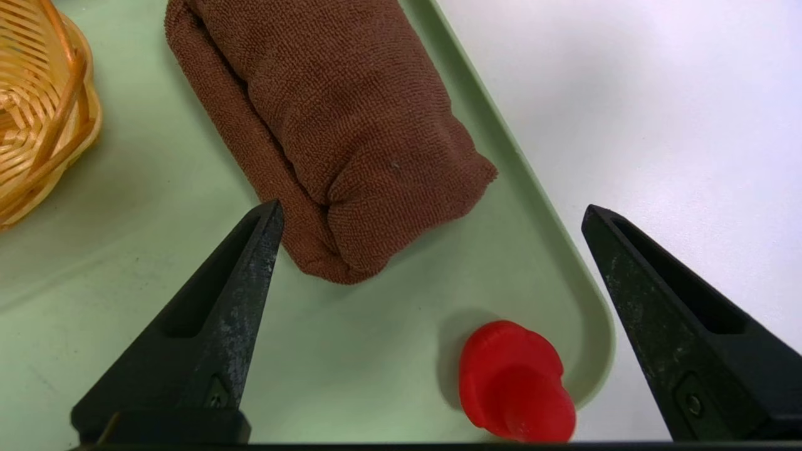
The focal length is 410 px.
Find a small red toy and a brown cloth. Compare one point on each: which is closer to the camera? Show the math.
Small red toy: at (514, 395), depth ≈ 15.5 cm
Brown cloth: at (310, 72), depth ≈ 12.8 cm
Depths: 12.8 < 15.5
Closer: brown cloth
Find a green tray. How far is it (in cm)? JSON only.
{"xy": [352, 379], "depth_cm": 17.7}
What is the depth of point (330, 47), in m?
0.127
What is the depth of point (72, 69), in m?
0.123
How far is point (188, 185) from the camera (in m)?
0.177
